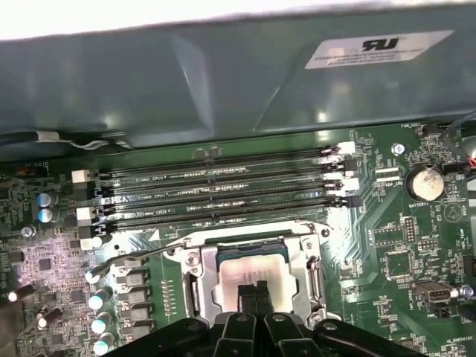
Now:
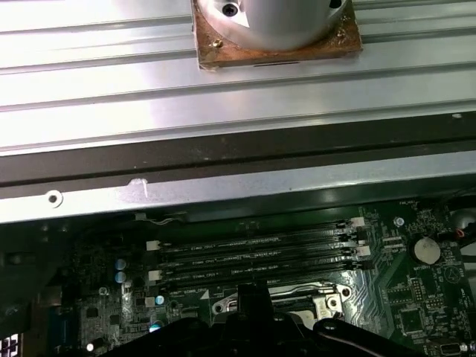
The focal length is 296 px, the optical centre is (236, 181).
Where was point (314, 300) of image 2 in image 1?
[287, 242]
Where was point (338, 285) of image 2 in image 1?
[317, 225]
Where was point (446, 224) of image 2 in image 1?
[455, 153]
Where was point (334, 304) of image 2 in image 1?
[310, 247]
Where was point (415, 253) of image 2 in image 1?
[413, 187]
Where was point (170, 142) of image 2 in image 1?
moved
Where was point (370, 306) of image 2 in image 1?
[353, 249]
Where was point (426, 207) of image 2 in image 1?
[433, 131]
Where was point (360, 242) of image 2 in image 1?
[347, 173]
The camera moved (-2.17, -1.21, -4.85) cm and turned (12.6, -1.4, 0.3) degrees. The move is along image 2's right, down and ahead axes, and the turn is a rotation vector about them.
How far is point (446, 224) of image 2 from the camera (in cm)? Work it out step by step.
In image 1: (455, 153)
Lens distortion: small
Without the rotation = (455, 153) rotated by (-12.6, 1.4, -0.3) degrees = (467, 217)
Shift in x = 467 - 446 = 21 px
Pixels from centre = 467 - 236 = 231 px
Depth = (focal length · move right - pixels from centre · move ahead) / shift = (296 · (-2.17) - 231 · (-4.85)) / 21 = (-642.32 - (-1120.35)) / 21 = 478.03 / 21 = 22.8 cm
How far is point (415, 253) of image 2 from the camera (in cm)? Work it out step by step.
In image 1: (413, 187)
Lens distortion: small
Without the rotation = (413, 187) rotated by (-12.6, 1.4, -0.3) degrees = (429, 253)
Shift in x = 429 - 415 = 14 px
Pixels from centre = 429 - 236 = 193 px
Depth = (focal length · move right - pixels from centre · move ahead) / shift = (296 · (-2.17) - 193 · (-4.85)) / 14 = (-642.32 - (-936.05)) / 14 = 293.73 / 14 = 21.0 cm
